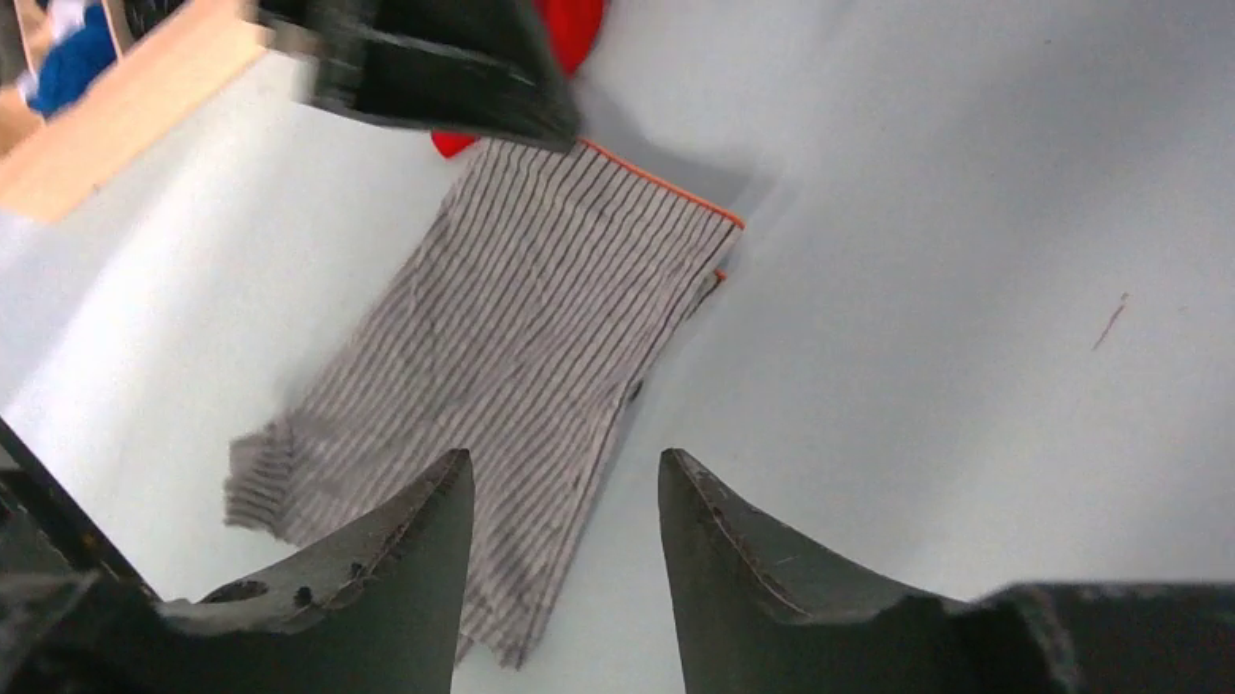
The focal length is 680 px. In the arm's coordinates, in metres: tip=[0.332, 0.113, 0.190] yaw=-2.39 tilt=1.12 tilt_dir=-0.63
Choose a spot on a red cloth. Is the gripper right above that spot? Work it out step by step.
Red cloth: pixel (569, 32)
Where the gripper would land: (702, 492)
Gap right in the image ≈ -0.057 m
Gap up in the image ≈ 0.239 m
Image right, in the arm's axes = (cos(yaw), sin(yaw)) = (cos(-2.39), sin(-2.39)) = (-0.731, -0.683)
Image up, in the arm's axes = (-sin(yaw), cos(yaw)) = (0.683, -0.731)
Move = gap right × image right + gap up × image up = -0.057 × (-0.731, -0.683) + 0.239 × (0.683, -0.731) = (0.205, -0.136) m
Target = tip + move = (0.332, 0.113) + (0.205, -0.136) = (0.537, -0.023) m
Length of the move = √(0.205² + (-0.136)²) = 0.246 m
Lined up (within 0.02 m)? 0.246 ≥ 0.02, so no
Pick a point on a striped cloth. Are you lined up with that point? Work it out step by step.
Striped cloth: pixel (536, 301)
Where the gripper would land: (702, 492)
Gap right in the image ≈ -0.082 m
Gap up in the image ≈ 0.098 m
Image right, in the arm's axes = (cos(yaw), sin(yaw)) = (cos(-2.39), sin(-2.39)) = (-0.731, -0.683)
Image up, in the arm's axes = (-sin(yaw), cos(yaw)) = (0.683, -0.731)
Move = gap right × image right + gap up × image up = -0.082 × (-0.731, -0.683) + 0.098 × (0.683, -0.731) = (0.127, -0.016) m
Target = tip + move = (0.332, 0.113) + (0.127, -0.016) = (0.459, 0.097) m
Length of the move = √(0.127² + (-0.016)²) = 0.128 m
Lined up (within 0.02 m)? 0.128 ≥ 0.02, so no
